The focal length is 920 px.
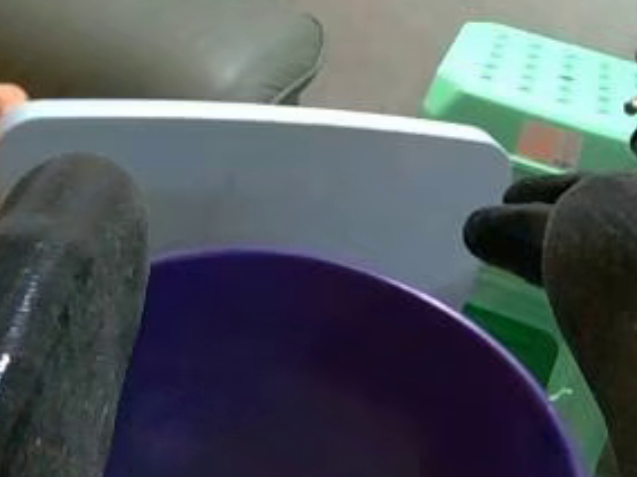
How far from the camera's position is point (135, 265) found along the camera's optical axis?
9.7cm

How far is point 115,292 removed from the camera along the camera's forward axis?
86 millimetres

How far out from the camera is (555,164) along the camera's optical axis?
0.895m

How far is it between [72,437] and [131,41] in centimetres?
89.6

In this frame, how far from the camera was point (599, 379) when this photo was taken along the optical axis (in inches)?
3.73

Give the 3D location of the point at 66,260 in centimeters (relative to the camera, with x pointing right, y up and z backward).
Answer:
(-2.0, -0.2, -7.3)

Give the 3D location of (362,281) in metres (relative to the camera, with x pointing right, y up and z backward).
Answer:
(0.027, -0.025, -0.572)

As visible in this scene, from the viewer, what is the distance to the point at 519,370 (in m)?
0.526

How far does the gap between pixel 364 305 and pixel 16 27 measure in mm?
589

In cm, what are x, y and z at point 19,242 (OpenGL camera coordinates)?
(-2.4, 0.0, -7.4)

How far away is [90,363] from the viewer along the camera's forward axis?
0.257 feet

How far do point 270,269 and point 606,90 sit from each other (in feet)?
1.772

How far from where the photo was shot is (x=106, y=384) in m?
0.085

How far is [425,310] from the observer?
562mm

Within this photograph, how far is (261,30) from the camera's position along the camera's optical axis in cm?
94.8
